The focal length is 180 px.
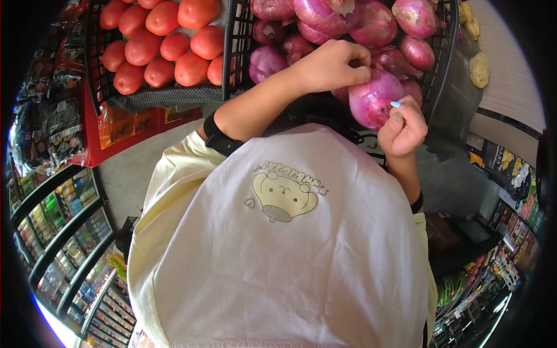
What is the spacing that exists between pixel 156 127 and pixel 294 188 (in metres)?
0.811

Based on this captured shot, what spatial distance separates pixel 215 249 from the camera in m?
0.127

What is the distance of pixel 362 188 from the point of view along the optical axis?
0.182m

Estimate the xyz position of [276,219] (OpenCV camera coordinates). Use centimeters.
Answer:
(-0.2, 3.9, 15.2)

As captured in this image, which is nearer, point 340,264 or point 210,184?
point 340,264

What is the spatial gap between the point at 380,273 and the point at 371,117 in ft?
0.614

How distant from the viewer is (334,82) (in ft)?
0.578

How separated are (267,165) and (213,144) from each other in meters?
0.094

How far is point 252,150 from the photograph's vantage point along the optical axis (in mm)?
186

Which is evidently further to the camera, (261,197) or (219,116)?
(219,116)

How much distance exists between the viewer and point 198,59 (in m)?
0.267

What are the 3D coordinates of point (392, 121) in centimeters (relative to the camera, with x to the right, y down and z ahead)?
(12.2, -5.7, 15.7)

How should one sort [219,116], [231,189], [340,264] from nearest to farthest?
[340,264]
[231,189]
[219,116]

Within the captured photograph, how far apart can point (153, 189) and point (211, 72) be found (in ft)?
0.762

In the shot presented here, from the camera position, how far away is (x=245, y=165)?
0.172 m

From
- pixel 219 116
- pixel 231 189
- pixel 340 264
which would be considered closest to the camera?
pixel 340 264

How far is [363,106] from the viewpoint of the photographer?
0.661ft

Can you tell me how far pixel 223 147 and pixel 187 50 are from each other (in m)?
0.240

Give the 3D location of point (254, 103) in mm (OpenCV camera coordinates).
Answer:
(-29, -84, 199)

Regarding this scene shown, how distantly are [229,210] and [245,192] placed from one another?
22mm

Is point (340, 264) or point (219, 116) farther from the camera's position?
point (219, 116)

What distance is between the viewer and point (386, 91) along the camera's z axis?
176 millimetres

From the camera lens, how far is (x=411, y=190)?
228 millimetres
